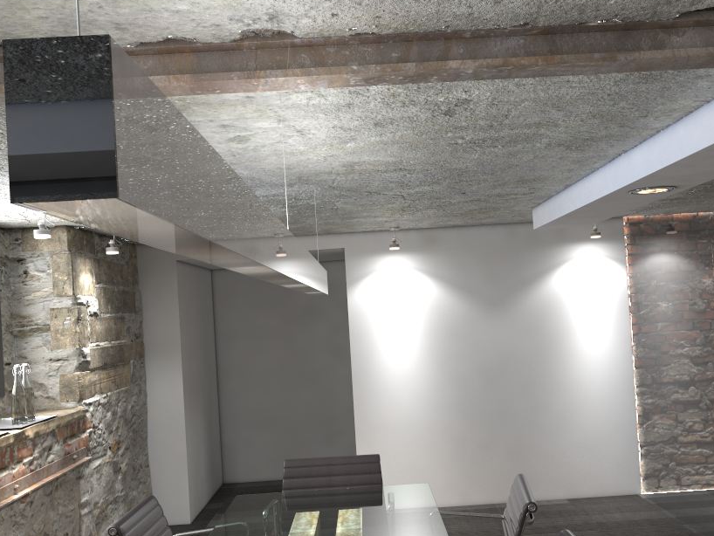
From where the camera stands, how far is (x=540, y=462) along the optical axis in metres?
5.88

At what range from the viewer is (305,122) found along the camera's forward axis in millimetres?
2485

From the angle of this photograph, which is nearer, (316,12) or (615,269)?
(316,12)

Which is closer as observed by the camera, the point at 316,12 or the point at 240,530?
the point at 316,12

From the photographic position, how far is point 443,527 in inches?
113

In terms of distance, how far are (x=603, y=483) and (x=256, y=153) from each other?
4.27 metres

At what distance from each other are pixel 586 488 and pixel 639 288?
1590 mm

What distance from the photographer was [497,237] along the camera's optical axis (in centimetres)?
598

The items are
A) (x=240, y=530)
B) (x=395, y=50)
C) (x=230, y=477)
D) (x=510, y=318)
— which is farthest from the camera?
(x=230, y=477)

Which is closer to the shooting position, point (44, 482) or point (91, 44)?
point (91, 44)

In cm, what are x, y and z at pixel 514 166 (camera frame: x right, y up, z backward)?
(71, 46, -348)

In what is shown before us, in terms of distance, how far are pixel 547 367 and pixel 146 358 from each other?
3084mm

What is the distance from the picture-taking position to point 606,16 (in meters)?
1.69

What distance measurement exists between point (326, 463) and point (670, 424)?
273cm

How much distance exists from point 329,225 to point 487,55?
3.72m

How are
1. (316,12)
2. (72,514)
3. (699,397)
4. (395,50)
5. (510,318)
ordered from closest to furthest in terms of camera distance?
(316,12) < (395,50) < (72,514) < (699,397) < (510,318)

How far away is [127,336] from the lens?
5.56 m

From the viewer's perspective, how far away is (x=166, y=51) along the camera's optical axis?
175 centimetres

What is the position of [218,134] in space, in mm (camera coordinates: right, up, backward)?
(-456, 439, -2588)

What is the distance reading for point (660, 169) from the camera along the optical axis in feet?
9.66

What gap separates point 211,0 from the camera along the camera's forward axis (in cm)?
151

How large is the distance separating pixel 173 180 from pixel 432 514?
2.64 meters

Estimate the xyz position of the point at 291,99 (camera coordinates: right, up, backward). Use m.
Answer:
(-0.18, 0.48, -2.21)
